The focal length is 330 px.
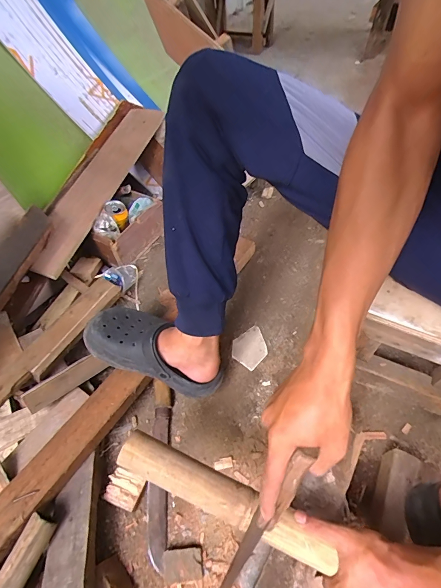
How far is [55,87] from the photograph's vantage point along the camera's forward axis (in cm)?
89.9

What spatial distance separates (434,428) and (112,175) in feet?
3.120

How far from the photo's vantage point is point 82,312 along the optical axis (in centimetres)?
72.2

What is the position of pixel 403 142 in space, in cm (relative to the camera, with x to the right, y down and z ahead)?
(15.1, -12.5, 27.2)

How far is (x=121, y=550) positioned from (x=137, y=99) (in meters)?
1.222

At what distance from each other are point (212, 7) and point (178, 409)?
99.71 inches

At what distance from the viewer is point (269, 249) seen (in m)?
0.912

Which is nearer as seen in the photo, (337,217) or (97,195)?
(337,217)

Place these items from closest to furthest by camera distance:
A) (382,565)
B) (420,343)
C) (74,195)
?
(382,565) < (420,343) < (74,195)

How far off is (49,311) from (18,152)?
51.6 cm

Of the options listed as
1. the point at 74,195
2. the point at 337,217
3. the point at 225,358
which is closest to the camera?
the point at 337,217

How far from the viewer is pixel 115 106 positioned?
1.019 meters

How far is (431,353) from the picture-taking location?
50.3cm

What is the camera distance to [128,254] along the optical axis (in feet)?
2.808

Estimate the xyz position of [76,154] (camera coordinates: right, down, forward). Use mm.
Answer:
(-465, -452, 1068)

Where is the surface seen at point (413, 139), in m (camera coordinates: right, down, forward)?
(0.160, -0.128, 0.274)

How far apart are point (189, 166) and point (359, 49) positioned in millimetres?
1892

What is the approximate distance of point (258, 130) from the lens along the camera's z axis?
0.414 m

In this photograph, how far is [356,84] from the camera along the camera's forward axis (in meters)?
1.579

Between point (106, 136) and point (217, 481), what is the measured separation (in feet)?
2.966

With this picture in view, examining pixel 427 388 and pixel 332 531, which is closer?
pixel 332 531

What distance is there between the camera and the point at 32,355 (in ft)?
2.081

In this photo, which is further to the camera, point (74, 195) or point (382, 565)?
point (74, 195)
